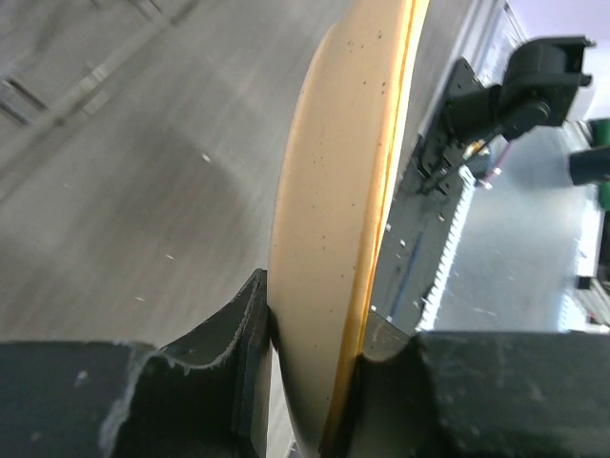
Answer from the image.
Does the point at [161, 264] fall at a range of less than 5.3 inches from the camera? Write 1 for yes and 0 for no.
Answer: 0
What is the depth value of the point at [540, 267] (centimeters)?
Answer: 63.3 centimeters.
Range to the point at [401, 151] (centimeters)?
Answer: 43.3 centimeters.
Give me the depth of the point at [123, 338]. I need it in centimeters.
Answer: 24.5 centimeters.
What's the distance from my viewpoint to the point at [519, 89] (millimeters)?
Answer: 382 millimeters.
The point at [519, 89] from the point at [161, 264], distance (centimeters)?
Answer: 38.4 centimeters.
